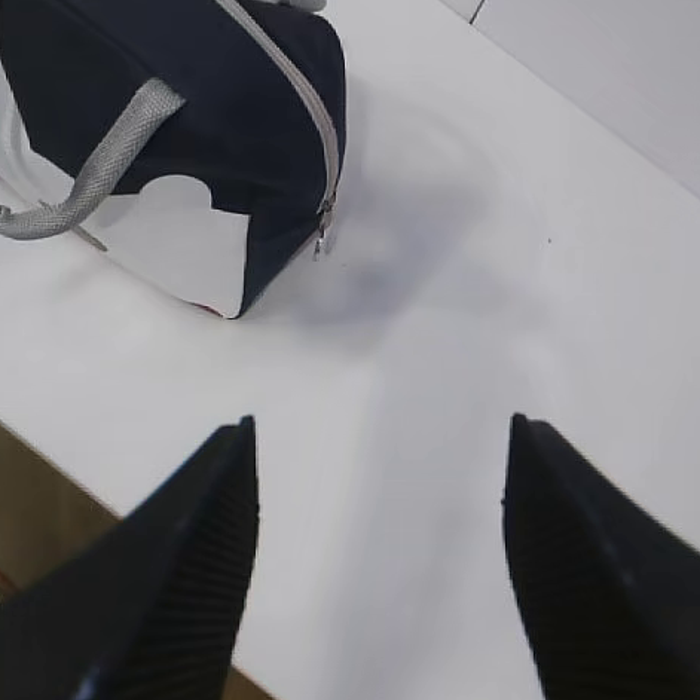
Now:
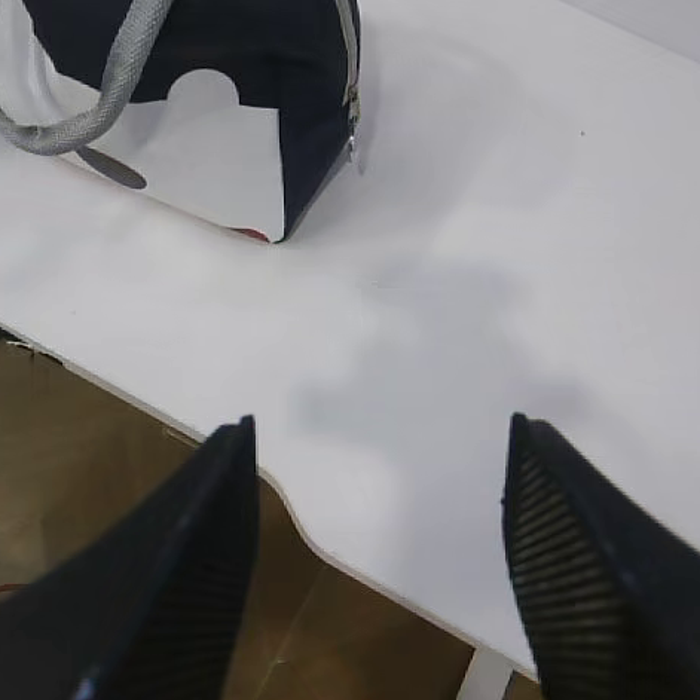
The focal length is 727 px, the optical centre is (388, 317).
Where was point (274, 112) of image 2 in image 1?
[245, 217]
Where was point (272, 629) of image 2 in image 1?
hidden
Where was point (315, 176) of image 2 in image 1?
[279, 263]
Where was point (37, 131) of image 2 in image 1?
[1, 211]
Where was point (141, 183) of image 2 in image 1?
[102, 249]
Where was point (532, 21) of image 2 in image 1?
[523, 112]
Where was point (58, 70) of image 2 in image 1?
[34, 149]
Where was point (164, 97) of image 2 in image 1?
[137, 192]
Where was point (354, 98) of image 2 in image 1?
[329, 207]
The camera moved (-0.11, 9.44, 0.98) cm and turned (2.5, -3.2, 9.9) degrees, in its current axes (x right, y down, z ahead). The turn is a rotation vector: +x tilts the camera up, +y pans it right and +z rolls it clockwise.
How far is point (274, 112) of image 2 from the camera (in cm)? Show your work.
Same point in image 1: (245, 217)
Lens distortion: small
Without the rotation = (245, 217) rotated by (-2.5, 3.2, -9.9) degrees = (275, 272)
Shift in y = 272 − 112 = 160 px
Pixels from centre = 272 − 317 = -45 px
Depth = (focal length × move down − pixels from centre × move ahead) ÷ shift = (727 × 9.44 − (-45) × 0.98) ÷ 160 = (6862.88 − (-44.1)) ÷ 160 = 6906.98 ÷ 160 = 43.2 cm
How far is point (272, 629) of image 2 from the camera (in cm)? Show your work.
Same point in image 1: hidden, so can't triangulate
Depth ≈ 118.0 cm
